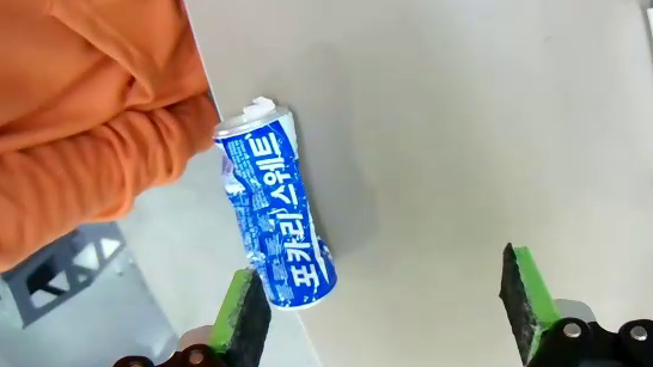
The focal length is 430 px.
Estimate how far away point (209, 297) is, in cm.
141.7
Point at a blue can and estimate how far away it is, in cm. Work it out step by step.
Position in the image: (275, 222)
Opposite edges: (246, 105), (301, 307)
Size in the image = √((301 - 246)² + (307 - 105)²) = 209 px
Physical size ≈ 13.2 cm
Distance from the camera = focal length · physical size / size in the image = 430 · 13.2 / 209 = 27.2 cm
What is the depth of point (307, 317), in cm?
33.2
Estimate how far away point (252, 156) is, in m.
0.245
